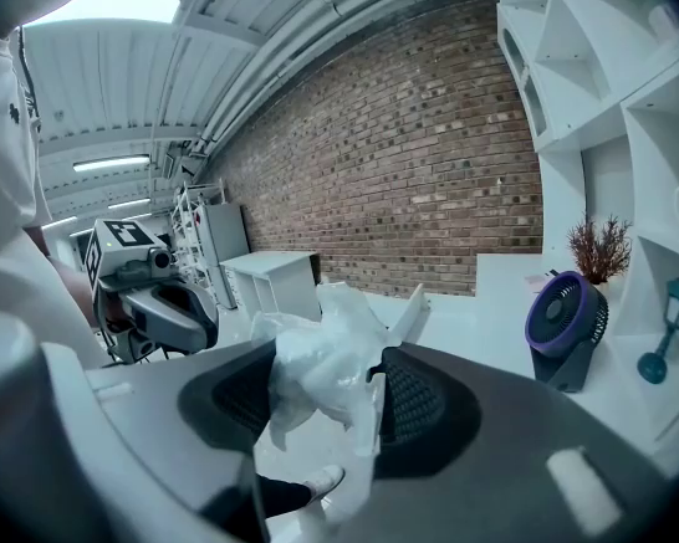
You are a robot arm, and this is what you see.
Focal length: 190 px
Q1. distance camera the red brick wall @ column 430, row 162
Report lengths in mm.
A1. I'd estimate 1005mm.

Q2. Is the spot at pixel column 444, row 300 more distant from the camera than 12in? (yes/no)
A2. yes

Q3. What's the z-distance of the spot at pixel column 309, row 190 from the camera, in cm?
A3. Around 167.7cm.

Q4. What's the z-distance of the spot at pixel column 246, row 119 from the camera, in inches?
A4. It's about 73.0in away.

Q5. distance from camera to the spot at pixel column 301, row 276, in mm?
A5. I'd say 1759mm.

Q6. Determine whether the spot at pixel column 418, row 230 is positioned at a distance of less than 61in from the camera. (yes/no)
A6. yes

